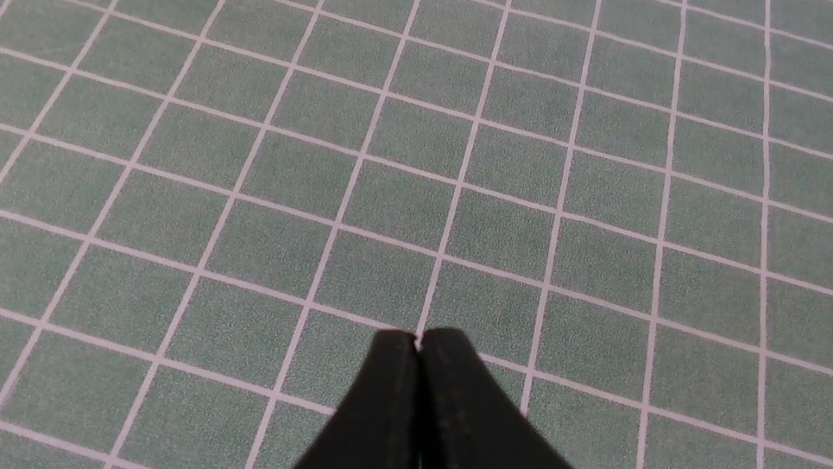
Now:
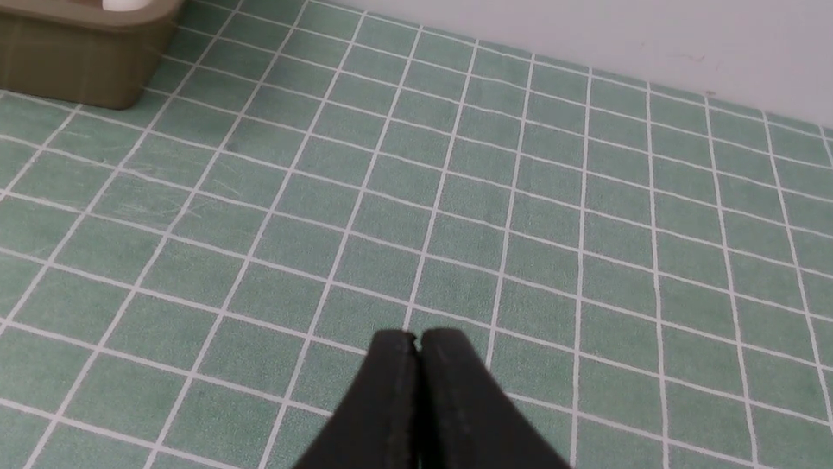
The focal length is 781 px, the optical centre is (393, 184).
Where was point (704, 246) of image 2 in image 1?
[824, 2]
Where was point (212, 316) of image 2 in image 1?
[282, 70]
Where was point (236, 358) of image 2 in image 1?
[308, 111]
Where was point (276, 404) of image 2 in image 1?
[352, 158]
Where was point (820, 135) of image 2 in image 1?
out of view
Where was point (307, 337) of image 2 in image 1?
[382, 93]
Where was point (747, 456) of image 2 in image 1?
out of view
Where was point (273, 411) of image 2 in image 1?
[349, 164]
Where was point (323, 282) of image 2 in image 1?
[397, 37]
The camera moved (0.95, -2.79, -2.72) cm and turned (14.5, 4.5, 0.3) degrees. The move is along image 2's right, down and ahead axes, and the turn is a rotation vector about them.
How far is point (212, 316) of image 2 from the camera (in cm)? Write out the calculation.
In image 1: (282, 70)
Lens distortion: small
Corrected for the turn = (282, 70) rotated by (-14.5, -4.5, -0.3) degrees = (219, 269)
Parallax in y = 269 - 316 = -47 px
Pixels from centre = 269 - 184 = 85 px
Depth = (focal length * move down - pixels from centre * move ahead) / parallax = (781 * (-2.79) - 85 * (-2.72)) / (-47) = (-2178.99 - (-231.2)) / (-47) = -1947.79 / (-47) = 41.4 cm
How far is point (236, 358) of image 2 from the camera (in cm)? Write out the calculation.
In image 1: (308, 111)
Lens distortion: small
Corrected for the turn = (308, 111) rotated by (-14.5, -4.5, -0.3) degrees = (244, 311)
Parallax in y = 311 - 358 = -47 px
Pixels from centre = 311 - 184 = 127 px
Depth = (focal length * move down - pixels from centre * move ahead) / parallax = (781 * (-2.79) - 127 * (-2.72)) / (-47) = (-2178.99 - (-345.44)) / (-47) = -1833.55 / (-47) = 39.0 cm
